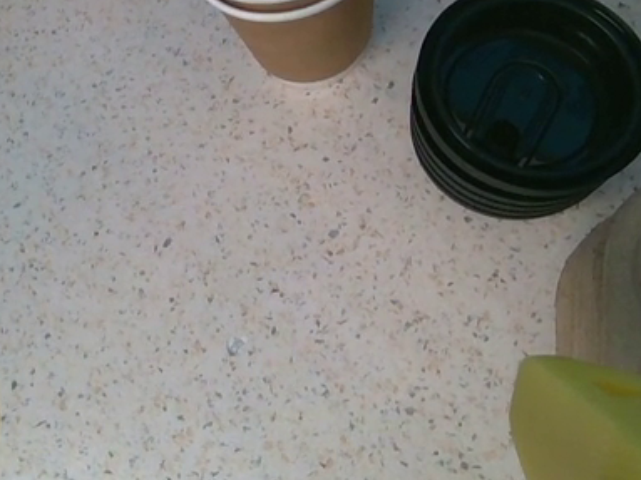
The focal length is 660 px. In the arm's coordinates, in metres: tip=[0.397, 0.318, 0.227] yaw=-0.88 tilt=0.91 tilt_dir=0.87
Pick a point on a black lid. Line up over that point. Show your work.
Black lid: pixel (534, 104)
Going straight down, the gripper lands at: (362, 424)
Offset right in the image ≈ 0.083 m
Offset up in the image ≈ 0.119 m
Image right, in the arm's axes = (cos(yaw), sin(yaw)) = (cos(-0.88), sin(-0.88)) = (0.637, -0.771)
Image up, in the arm's axes = (-sin(yaw), cos(yaw)) = (0.771, 0.637)
Move = offset right × image right + offset up × image up = 0.083 × (0.637, -0.771) + 0.119 × (0.771, 0.637) = (0.145, 0.012) m
Goal = tip + move = (0.397, 0.318) + (0.145, 0.012) = (0.542, 0.330) m
Distance to move = √(0.145² + 0.012²) = 0.145 m
Lined up already (within 0.02 m)? 0.145 ≥ 0.02, so no
